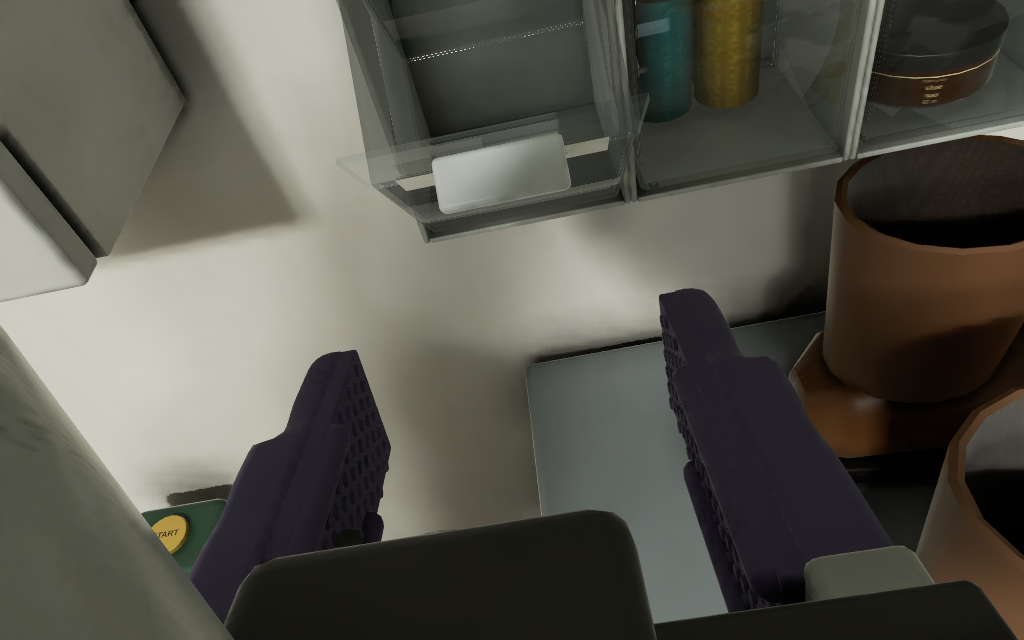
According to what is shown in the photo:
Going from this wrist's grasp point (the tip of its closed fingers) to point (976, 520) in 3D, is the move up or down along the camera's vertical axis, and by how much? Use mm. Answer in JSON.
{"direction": "down", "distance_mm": 49}

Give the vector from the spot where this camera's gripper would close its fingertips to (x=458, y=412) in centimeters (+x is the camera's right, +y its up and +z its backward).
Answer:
(-4.6, -6.6, -44.5)

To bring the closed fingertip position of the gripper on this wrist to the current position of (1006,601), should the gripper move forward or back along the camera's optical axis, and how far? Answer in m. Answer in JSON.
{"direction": "forward", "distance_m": 0.064}

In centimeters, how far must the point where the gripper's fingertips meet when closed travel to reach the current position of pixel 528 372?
38.1

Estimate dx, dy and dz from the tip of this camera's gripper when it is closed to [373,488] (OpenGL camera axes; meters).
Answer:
(-0.030, -0.023, 0.010)

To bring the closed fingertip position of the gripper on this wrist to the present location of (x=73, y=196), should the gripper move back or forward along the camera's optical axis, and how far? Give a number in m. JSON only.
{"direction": "forward", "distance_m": 0.122}

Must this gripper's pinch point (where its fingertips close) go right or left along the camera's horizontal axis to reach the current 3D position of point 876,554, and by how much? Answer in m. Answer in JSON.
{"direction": "right", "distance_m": 0.040}

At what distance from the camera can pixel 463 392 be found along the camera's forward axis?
1.916 feet

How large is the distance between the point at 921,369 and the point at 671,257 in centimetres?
18.4

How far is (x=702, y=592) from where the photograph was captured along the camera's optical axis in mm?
403

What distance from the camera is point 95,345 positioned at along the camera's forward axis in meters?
0.515

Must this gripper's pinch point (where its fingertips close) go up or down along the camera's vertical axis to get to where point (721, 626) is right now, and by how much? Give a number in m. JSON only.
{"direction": "down", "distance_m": 0.017}

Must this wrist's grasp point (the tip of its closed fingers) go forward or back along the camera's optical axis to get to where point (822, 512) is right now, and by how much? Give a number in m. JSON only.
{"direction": "back", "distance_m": 0.069}

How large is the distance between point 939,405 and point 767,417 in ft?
1.086

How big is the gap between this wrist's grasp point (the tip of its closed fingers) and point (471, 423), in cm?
46.5

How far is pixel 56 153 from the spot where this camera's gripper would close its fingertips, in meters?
0.225

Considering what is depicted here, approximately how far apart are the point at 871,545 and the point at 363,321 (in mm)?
459

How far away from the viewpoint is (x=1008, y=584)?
8.48 inches

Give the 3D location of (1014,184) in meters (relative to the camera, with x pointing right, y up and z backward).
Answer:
(0.240, 0.065, -0.340)

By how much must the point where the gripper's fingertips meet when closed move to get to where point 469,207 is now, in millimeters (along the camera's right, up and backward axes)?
(-14, 46, -55)
